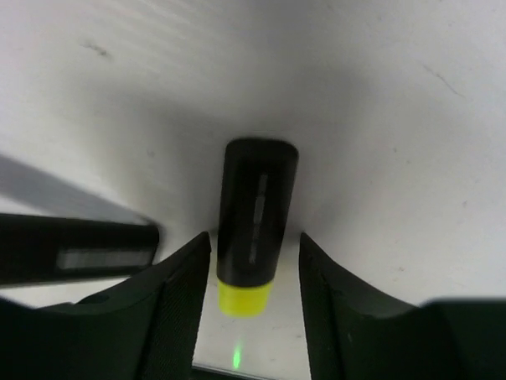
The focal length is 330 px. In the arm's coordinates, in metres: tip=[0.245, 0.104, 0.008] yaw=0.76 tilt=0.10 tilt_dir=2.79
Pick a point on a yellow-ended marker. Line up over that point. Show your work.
Yellow-ended marker: at (255, 215)
Where the gripper would land: (253, 239)
Gap right in the picture ≈ 0.003 m
Gap up in the picture ≈ 0.032 m
Picture right, in the arm's axes = (cos(yaw), sin(yaw)) = (cos(0.76), sin(0.76)) = (0.725, 0.689)
Picture up, in the arm's axes = (-sin(yaw), cos(yaw)) = (-0.689, 0.725)
Move = gap right × picture right + gap up × picture up = 0.003 × (0.725, 0.689) + 0.032 × (-0.689, 0.725) = (-0.020, 0.025) m
Target = tip + move = (0.245, 0.104) + (-0.020, 0.025) = (0.225, 0.129) m
Length of the move = √((-0.020)² + 0.025²) = 0.032 m
Lined up already (within 0.02 m)? 0.032 ≥ 0.02, so no
